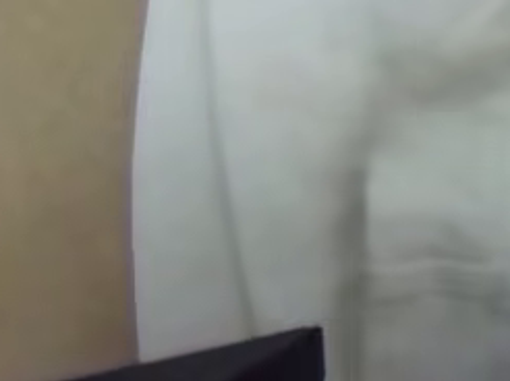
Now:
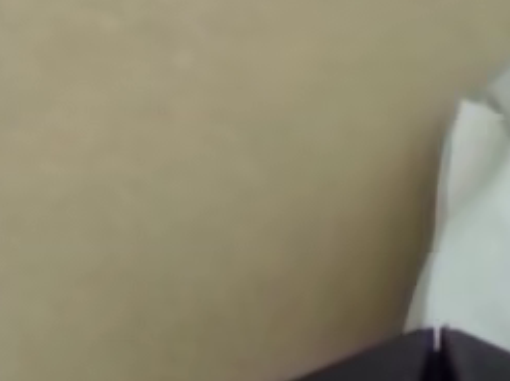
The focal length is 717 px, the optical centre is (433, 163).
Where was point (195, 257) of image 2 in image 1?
out of view
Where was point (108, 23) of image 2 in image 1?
out of view
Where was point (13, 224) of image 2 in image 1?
out of view
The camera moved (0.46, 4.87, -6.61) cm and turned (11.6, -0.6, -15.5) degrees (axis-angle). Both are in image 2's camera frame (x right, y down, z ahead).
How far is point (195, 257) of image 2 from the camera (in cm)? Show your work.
In image 1: out of view, so can't triangulate
Depth: about 16.8 cm
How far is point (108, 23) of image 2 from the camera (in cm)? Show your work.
In image 1: out of view, so can't triangulate
Depth: about 17.4 cm
